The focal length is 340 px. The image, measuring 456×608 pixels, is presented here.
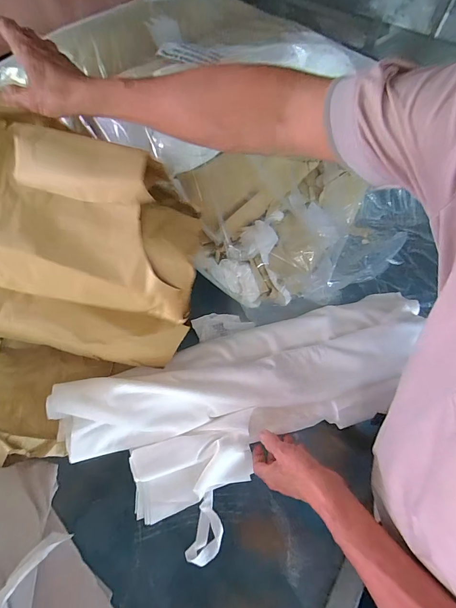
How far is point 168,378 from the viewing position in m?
0.540

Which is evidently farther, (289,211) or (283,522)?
(289,211)

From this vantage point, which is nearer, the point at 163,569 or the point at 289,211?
the point at 163,569

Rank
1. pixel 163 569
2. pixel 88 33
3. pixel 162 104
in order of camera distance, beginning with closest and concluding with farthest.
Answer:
1. pixel 162 104
2. pixel 163 569
3. pixel 88 33

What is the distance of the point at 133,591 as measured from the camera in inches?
17.87

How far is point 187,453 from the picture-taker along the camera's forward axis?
0.516 m

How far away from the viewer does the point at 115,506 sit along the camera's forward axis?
1.638 ft

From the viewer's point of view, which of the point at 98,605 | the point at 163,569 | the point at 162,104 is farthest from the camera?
the point at 163,569

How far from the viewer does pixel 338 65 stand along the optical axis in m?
0.681

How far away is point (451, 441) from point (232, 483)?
1.187ft

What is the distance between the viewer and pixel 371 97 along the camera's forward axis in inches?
10.11

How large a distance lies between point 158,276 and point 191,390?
19.2 centimetres

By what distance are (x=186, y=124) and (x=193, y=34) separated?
437 mm

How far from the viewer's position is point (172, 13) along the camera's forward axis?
625mm

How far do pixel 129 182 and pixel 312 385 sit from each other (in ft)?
1.371

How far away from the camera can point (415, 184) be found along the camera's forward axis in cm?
28.4

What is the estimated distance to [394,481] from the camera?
0.353 m

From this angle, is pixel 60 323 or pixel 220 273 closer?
pixel 60 323

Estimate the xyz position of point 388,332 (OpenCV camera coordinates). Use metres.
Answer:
(0.288, 0.051, 0.612)

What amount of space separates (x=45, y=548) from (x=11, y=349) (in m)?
0.317

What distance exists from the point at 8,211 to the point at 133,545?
49.3cm

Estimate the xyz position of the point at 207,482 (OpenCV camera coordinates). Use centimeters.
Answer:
(-3.1, 26.8, 51.0)

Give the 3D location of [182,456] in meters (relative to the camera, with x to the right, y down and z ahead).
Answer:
(-0.070, 0.231, 0.514)
